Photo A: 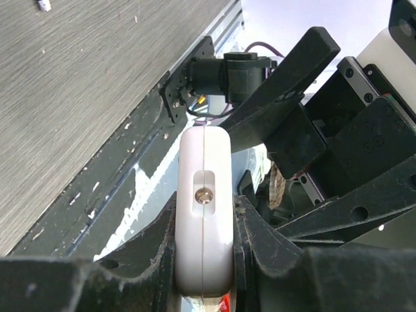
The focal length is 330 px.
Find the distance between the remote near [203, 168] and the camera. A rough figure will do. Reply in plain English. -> Looks like 4 inches.
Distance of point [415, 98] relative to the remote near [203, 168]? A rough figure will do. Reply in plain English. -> They're about 6 inches apart.
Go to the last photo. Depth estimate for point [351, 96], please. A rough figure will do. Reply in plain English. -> It's about 8 inches away.
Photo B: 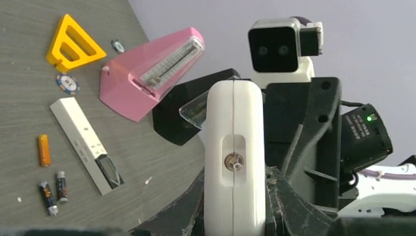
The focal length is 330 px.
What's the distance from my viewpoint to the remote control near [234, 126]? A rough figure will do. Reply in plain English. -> 4 inches from the camera.
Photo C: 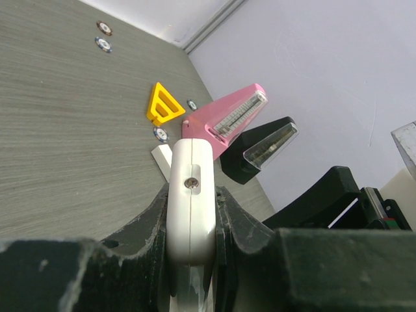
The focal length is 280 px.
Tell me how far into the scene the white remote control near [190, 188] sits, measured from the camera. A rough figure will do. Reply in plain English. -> I'd say 4 inches.
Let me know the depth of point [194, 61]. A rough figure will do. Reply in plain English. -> Roughly 40 inches from the viewpoint.
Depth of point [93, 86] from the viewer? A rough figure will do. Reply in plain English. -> Point [93, 86] sits about 20 inches away.
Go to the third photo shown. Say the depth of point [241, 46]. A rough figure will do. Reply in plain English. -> It's about 36 inches away.
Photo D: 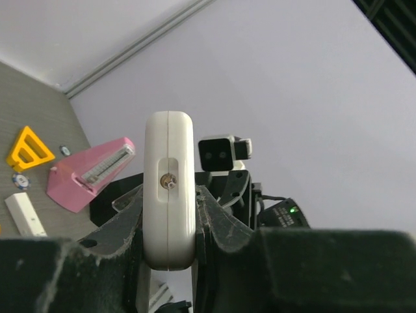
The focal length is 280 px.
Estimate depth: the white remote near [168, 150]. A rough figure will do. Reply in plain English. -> 4 inches from the camera.
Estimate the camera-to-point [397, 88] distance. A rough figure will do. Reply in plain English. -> The depth is 33 inches.
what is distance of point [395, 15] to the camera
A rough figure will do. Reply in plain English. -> 93 inches, roughly.
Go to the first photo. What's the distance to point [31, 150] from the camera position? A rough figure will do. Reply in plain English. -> 13 inches.
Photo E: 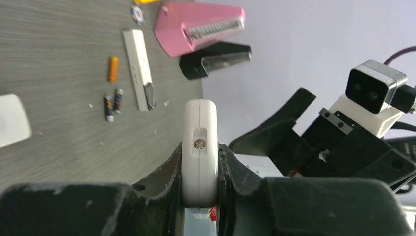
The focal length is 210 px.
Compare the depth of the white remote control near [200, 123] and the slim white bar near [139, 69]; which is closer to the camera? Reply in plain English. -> I'd say the white remote control.
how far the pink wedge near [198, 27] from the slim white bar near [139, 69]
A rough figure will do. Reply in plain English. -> That's roughly 7 inches.
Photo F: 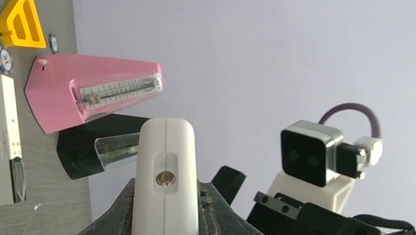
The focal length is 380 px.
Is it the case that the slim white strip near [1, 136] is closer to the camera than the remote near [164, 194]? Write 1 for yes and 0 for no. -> 0
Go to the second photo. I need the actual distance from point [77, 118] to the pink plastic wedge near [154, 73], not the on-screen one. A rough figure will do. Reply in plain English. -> Somewhere around 6 inches.
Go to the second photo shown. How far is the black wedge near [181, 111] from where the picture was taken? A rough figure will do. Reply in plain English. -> I'd say 27 inches.
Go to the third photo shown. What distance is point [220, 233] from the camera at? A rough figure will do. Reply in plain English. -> 4 inches or so.
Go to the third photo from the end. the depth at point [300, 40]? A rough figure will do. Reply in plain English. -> I'd say 35 inches.
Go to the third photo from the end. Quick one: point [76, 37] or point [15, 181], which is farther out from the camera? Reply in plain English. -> Point [76, 37] sits farther back.
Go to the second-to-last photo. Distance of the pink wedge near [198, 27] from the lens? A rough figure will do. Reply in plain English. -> Estimated at 19 inches.
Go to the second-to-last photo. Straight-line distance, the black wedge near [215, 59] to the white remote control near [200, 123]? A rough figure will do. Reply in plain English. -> About 21 inches, straight-line.
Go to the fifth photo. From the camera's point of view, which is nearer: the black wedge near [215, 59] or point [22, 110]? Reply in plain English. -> Point [22, 110] is closer.
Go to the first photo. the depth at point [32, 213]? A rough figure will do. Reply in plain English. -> 13 inches, roughly.
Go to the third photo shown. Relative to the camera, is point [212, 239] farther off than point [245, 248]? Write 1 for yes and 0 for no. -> 1
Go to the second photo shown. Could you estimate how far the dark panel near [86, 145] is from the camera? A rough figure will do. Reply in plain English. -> Estimated at 19 inches.
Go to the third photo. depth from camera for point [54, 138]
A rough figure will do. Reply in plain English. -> Point [54, 138] sits about 15 inches away.
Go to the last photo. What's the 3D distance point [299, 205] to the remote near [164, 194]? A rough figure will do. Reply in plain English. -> Somewhere around 8 inches.
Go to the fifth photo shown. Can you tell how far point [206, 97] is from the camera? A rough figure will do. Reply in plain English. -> The depth is 33 inches.
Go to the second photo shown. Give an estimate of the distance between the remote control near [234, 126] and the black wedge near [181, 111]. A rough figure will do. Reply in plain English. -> Straight line: 24 inches.
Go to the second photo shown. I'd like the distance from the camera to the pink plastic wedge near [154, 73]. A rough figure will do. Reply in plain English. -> Its depth is about 24 inches.
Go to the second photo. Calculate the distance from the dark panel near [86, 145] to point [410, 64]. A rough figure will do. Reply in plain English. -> I get 27 inches.
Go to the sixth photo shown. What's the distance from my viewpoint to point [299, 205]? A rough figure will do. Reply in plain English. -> The camera is 12 inches from point [299, 205].
